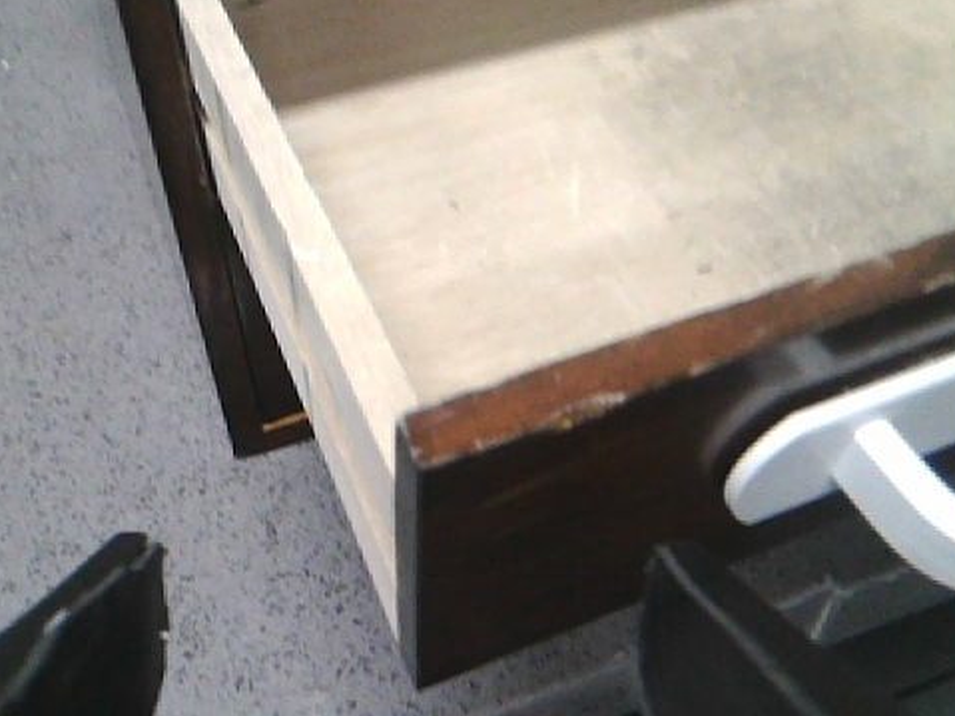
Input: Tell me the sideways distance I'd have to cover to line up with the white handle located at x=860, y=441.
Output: right: 3.0 in
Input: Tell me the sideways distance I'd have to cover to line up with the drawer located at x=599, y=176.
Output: right: 2.2 in
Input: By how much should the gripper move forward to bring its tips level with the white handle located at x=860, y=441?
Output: 1.8 in
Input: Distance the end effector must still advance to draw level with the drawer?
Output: 7.0 in
